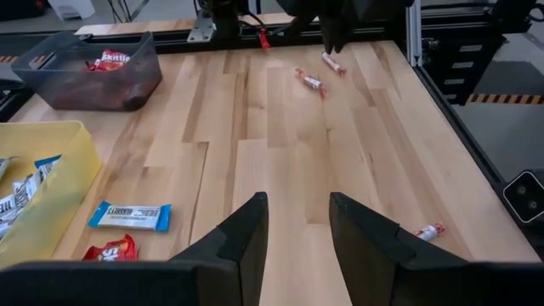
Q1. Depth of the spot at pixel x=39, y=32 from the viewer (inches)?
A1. 108.8 in

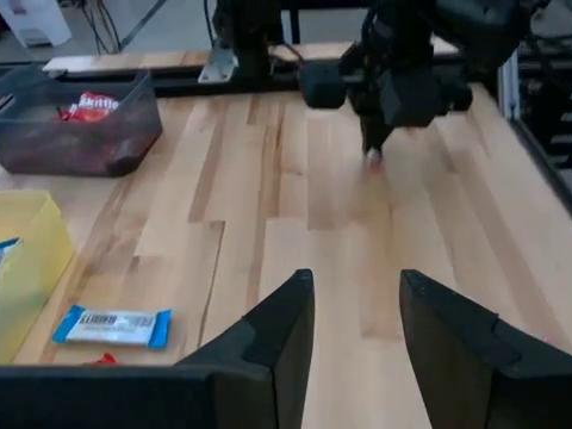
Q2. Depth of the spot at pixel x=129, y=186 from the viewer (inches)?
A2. 18.9 in

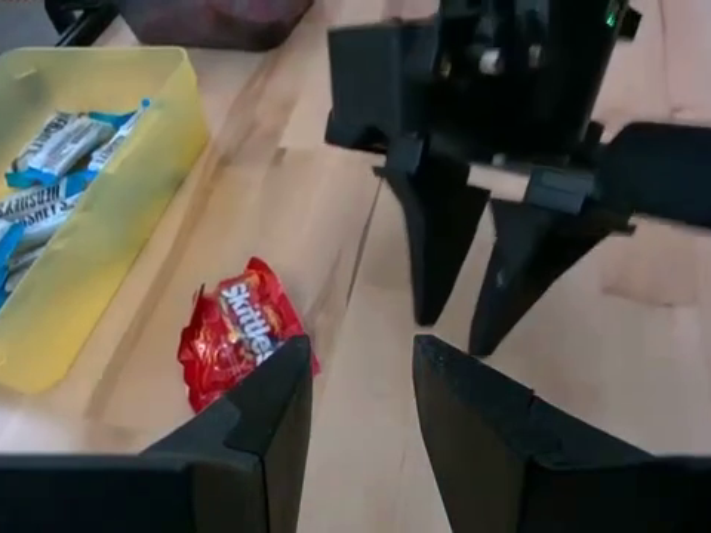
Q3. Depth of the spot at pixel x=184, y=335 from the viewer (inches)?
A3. 10.4 in

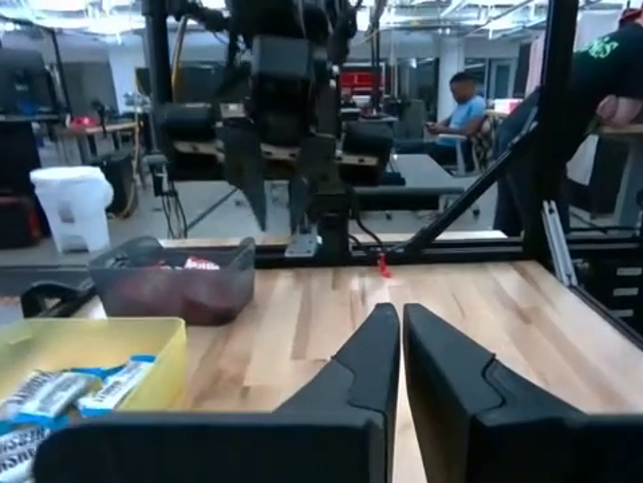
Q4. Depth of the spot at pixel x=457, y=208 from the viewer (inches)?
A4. 28.8 in

